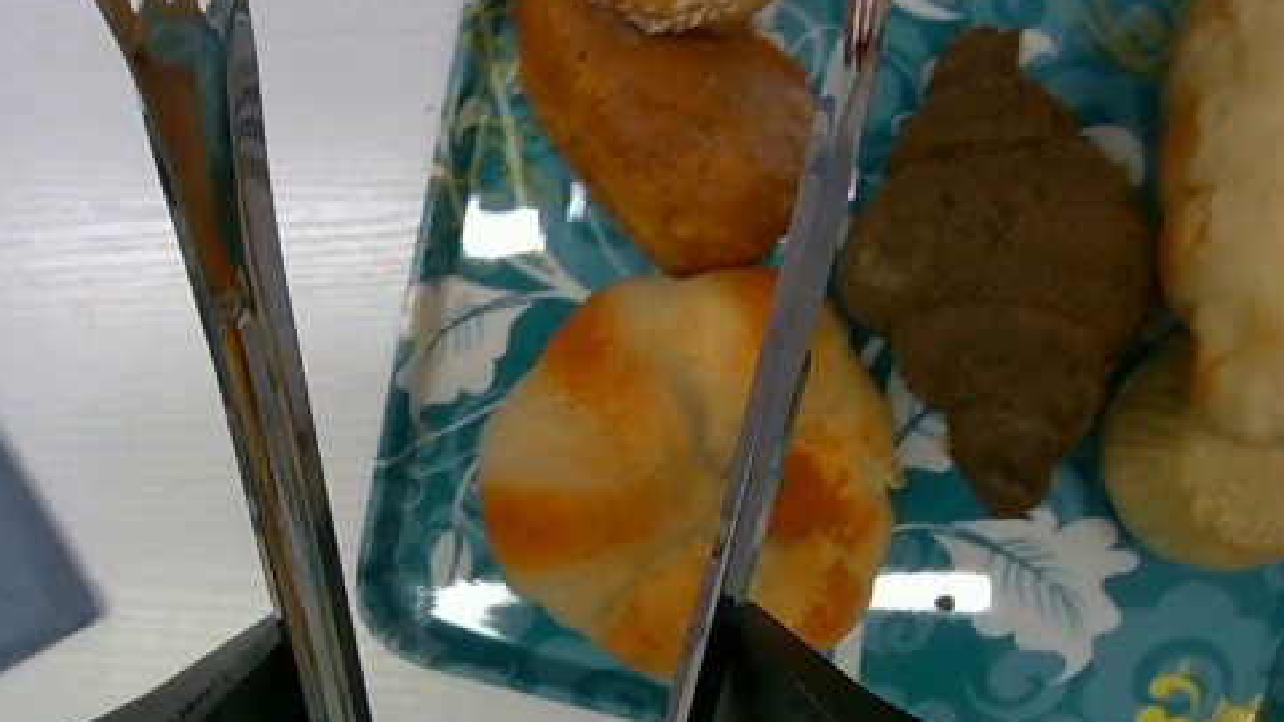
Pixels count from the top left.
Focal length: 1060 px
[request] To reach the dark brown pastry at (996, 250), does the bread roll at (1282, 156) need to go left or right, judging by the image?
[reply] left
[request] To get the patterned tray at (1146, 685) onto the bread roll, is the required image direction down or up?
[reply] up
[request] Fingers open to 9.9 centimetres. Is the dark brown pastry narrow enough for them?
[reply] yes
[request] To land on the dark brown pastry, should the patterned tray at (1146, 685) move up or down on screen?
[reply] up
